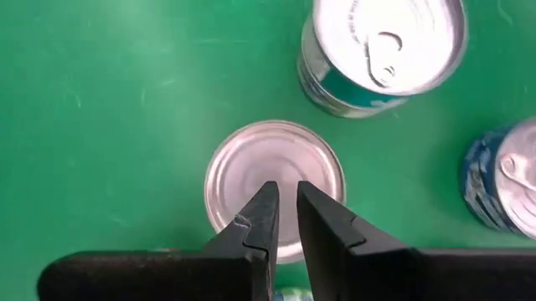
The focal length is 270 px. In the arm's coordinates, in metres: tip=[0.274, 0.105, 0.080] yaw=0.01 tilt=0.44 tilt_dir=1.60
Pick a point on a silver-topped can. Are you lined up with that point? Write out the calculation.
Silver-topped can: pixel (497, 183)
Going straight down, the gripper lands at: (282, 183)
Error right in the image ≈ 0.140 m
Error up in the image ≈ 0.002 m
Image right, in the arm's axes = (cos(yaw), sin(yaw)) = (cos(0.01), sin(0.01)) = (1.000, 0.010)
Image up, in the arm's axes = (-sin(yaw), cos(yaw)) = (-0.010, 1.000)
Move = error right * image right + error up * image up = 0.140 * (1.000, 0.010) + 0.002 * (-0.010, 1.000) = (0.140, 0.003) m
Goal = tip + move = (0.274, 0.105) + (0.140, 0.003) = (0.414, 0.108) m
Length of the move = sqrt(0.140^2 + 0.003^2) = 0.140 m
Lined up (within 0.02 m)? 0.140 >= 0.02, so no
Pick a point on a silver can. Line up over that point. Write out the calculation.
Silver can: pixel (383, 45)
Going straight down, the gripper lands at: (282, 183)
Error right in the image ≈ 0.053 m
Error up in the image ≈ 0.078 m
Image right, in the arm's axes = (cos(yaw), sin(yaw)) = (cos(0.01), sin(0.01)) = (1.000, 0.010)
Image up, in the arm's axes = (-sin(yaw), cos(yaw)) = (-0.010, 1.000)
Move = error right * image right + error up * image up = 0.053 * (1.000, 0.010) + 0.078 * (-0.010, 1.000) = (0.052, 0.079) m
Goal = tip + move = (0.274, 0.105) + (0.052, 0.079) = (0.326, 0.184) m
Length of the move = sqrt(0.052^2 + 0.079^2) = 0.095 m
Lined up before the move (within 0.02 m)? 0.095 >= 0.02, so no
